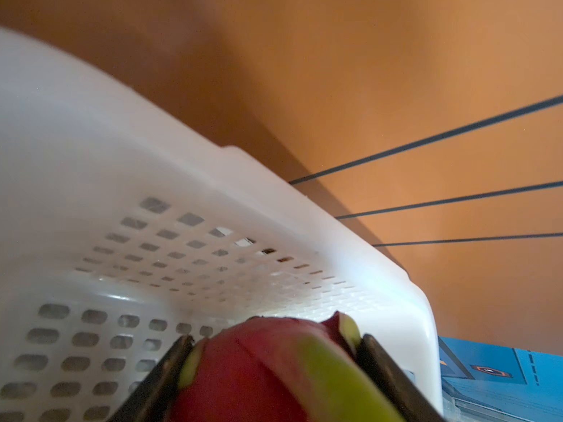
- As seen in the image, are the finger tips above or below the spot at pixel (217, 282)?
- Below.
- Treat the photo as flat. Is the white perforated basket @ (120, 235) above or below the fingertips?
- Above.
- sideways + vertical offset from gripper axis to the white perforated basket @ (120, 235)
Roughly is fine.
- 52 millimeters to the left, 45 millimeters up.
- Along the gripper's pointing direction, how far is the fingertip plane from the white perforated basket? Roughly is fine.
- About 5 millimeters.
